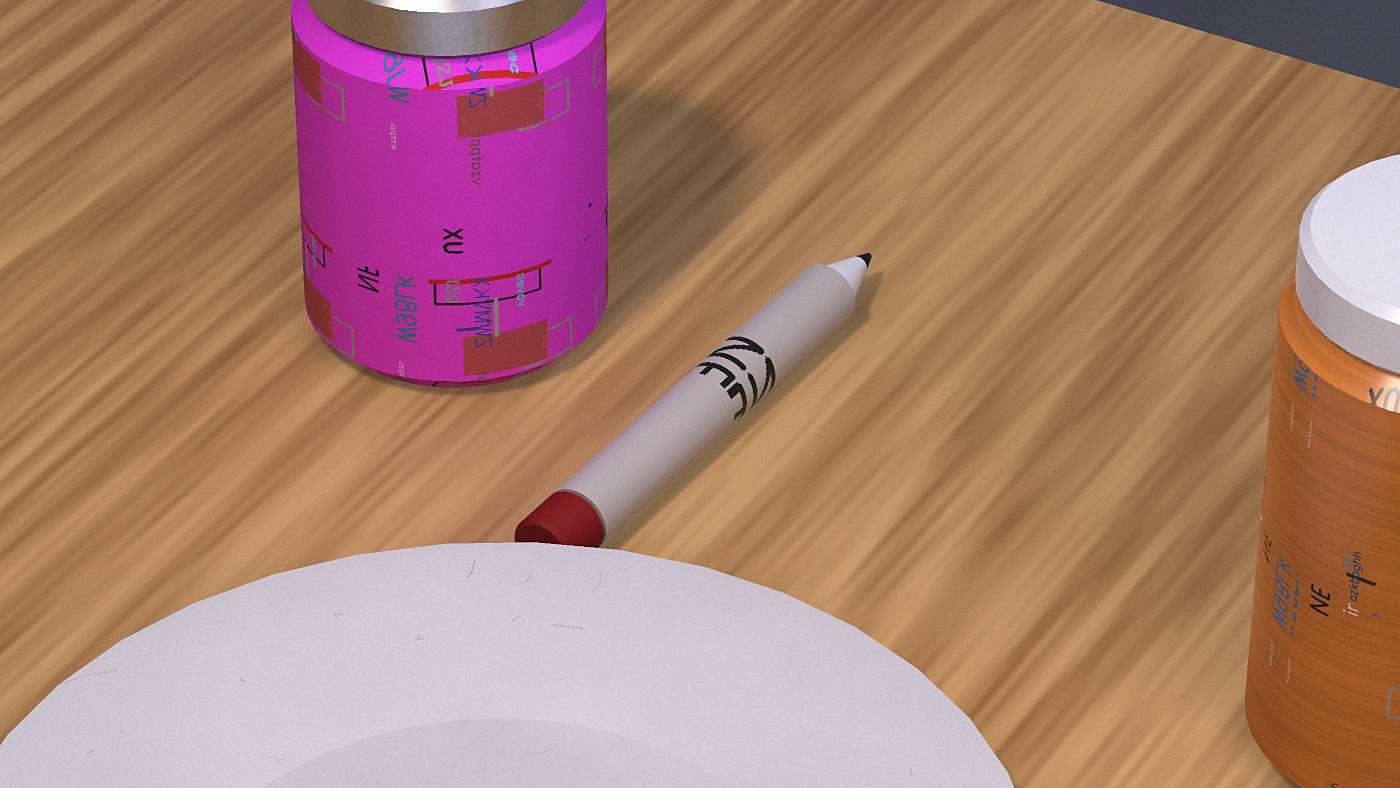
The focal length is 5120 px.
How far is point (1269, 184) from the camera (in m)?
1.24
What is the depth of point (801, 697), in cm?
105.6
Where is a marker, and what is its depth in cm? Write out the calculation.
Pixel: (697, 408)
Opposite edges: (678, 381), (723, 432)
Size in pixels = sqrt((723 - 678)^2 + (432 - 381)^2) = 68 px
Physical size: about 1.5 cm
Depth = focal length * physical size / size in pixels = 5120 * 1.5 / 68 = 112.9 cm
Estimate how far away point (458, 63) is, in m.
1.11
